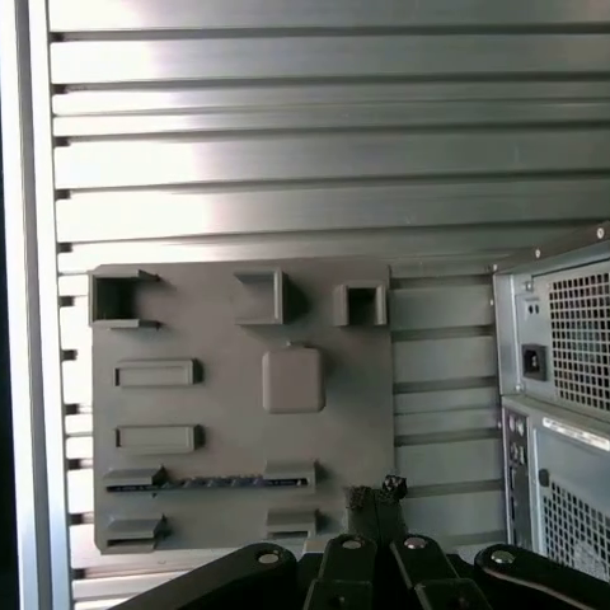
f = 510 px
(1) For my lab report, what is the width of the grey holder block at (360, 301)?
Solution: Around 3.6cm
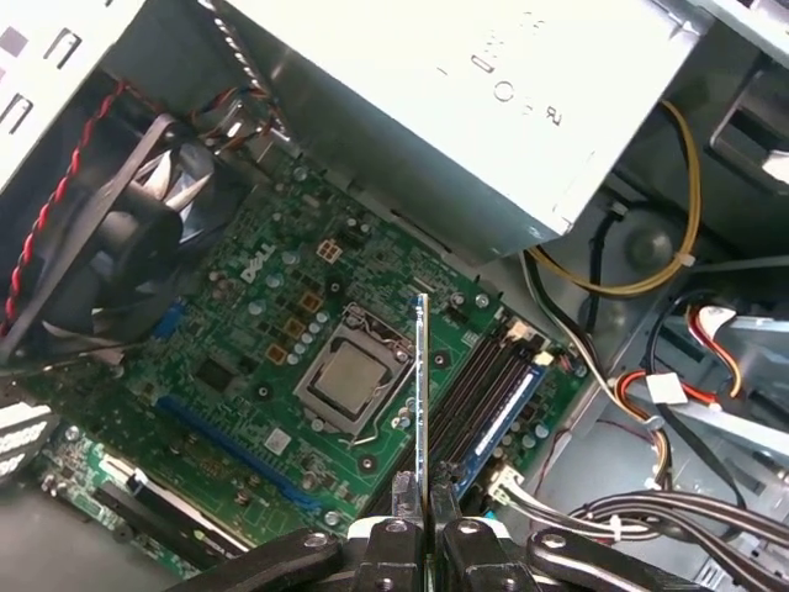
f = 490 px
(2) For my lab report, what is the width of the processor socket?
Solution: Around 4.9cm
